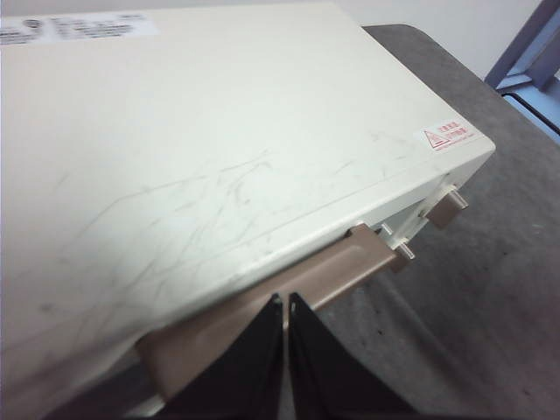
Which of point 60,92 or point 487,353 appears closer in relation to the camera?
point 60,92

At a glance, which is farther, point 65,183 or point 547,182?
point 547,182

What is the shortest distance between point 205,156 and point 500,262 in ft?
1.541

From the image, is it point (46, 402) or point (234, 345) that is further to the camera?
point (46, 402)

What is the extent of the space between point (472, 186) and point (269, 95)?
1.557 feet

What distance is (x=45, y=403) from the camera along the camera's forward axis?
0.140 meters

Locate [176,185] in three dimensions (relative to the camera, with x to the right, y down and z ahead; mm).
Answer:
(-52, -12, 187)

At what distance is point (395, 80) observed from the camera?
0.316 meters

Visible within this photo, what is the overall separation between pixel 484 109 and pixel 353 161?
26.98 inches

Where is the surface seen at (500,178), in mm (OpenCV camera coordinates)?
(351, -52, 657)

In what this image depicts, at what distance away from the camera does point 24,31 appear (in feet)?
0.765

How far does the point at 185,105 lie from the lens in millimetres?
226

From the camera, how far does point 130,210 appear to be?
0.172 metres

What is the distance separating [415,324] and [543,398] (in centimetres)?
15.2

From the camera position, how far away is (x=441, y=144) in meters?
0.276

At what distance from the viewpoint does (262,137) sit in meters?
0.226

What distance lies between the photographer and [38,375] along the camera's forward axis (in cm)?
12.9

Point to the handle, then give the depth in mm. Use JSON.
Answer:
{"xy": [341, 269], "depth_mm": 201}
